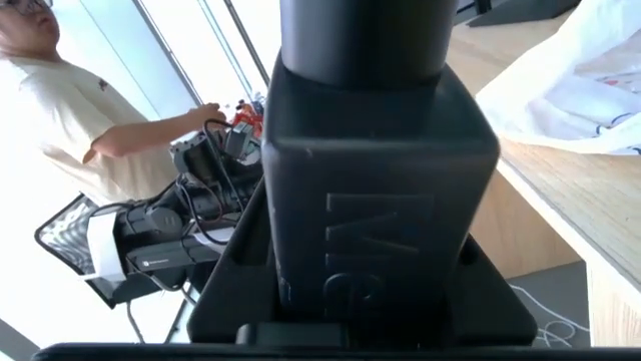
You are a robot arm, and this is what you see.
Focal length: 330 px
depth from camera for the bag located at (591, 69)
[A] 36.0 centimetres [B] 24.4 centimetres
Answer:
[A] 36.0 centimetres
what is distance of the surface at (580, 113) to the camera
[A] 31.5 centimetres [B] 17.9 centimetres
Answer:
[A] 31.5 centimetres
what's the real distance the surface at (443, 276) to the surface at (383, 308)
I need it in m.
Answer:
0.015 metres
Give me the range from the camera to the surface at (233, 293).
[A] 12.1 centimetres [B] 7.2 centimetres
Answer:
[B] 7.2 centimetres
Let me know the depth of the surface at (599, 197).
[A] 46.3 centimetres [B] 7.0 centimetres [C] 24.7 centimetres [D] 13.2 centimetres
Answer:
[C] 24.7 centimetres
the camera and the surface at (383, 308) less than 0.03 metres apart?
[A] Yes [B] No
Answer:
[B] No
